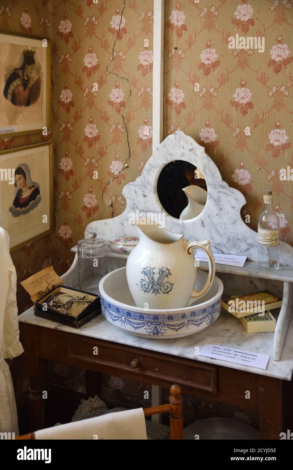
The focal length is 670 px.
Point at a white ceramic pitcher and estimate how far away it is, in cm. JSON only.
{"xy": [165, 267], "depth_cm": 197.1}
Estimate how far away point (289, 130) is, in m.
2.105
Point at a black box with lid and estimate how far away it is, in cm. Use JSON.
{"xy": [66, 317], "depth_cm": 208.2}
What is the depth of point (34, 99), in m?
2.348
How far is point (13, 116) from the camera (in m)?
2.257
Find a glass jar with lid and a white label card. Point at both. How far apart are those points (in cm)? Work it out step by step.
Glass jar with lid: pixel (92, 262), depth ~ 234.3 cm
White label card: pixel (235, 355), depth ~ 192.2 cm
Gap in the image plane ~ 50.8 cm
Depth gap = 234.3 - 192.2 = 42.1 cm
Distance = sqrt(gap in the image plane**2 + depth gap**2) = sqrt(50.8**2 + 42.1**2) = 66.0 cm
